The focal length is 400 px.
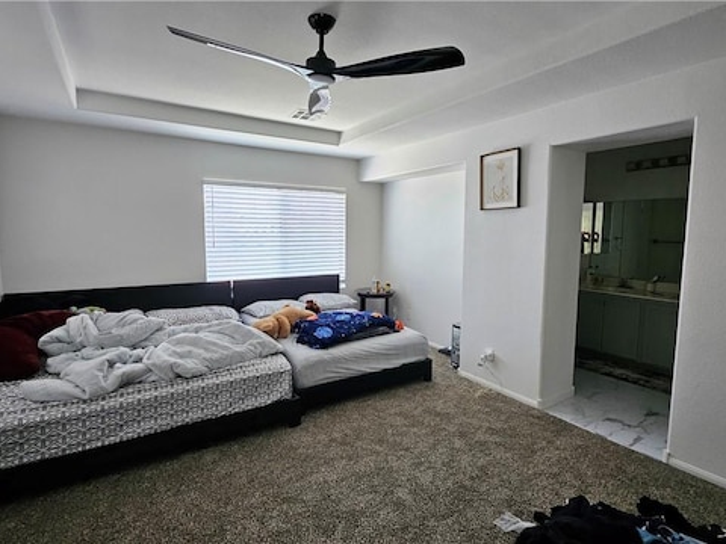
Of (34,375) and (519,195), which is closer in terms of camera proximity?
(34,375)

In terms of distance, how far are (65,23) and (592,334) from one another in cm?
511

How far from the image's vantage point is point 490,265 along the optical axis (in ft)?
11.7

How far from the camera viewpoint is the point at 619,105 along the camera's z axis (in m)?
2.59

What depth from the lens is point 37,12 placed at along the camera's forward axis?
70.1 inches

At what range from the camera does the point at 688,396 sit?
2363mm

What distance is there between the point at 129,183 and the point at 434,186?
3227mm

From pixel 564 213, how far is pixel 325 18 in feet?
7.49

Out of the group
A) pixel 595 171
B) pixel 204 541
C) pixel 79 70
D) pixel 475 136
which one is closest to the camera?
pixel 204 541

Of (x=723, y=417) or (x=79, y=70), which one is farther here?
(x=79, y=70)

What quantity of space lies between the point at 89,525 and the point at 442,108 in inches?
132

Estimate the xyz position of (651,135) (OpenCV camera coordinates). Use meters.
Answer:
(1.88, -0.89, 2.64)

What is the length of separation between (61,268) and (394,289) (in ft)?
12.0

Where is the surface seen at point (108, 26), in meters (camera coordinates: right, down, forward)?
(-1.36, -1.31, 2.16)

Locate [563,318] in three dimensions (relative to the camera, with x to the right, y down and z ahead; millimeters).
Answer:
(1654, 380, 3330)

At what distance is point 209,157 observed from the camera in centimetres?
432

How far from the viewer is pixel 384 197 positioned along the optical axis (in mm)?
5555

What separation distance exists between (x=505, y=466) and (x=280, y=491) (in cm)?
134

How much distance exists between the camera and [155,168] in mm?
4055

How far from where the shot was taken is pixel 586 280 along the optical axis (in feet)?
15.3

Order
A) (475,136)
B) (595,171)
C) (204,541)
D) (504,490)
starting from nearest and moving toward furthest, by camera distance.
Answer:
(204,541), (504,490), (475,136), (595,171)

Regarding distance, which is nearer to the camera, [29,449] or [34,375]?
[29,449]

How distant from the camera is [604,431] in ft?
9.46
